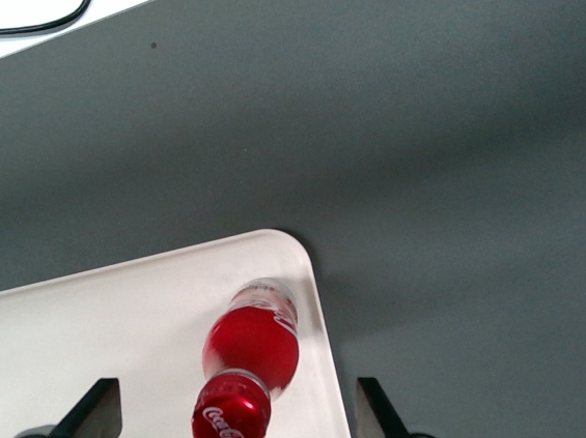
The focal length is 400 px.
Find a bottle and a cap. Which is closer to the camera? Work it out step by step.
Bottle: pixel (250, 349), depth: about 19.2 cm
Cap: pixel (231, 409), depth: about 14.8 cm
Compare the depths: 14.8 < 19.2
Answer: cap
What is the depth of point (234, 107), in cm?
31.1
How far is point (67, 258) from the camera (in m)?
0.33
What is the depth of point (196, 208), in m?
0.32
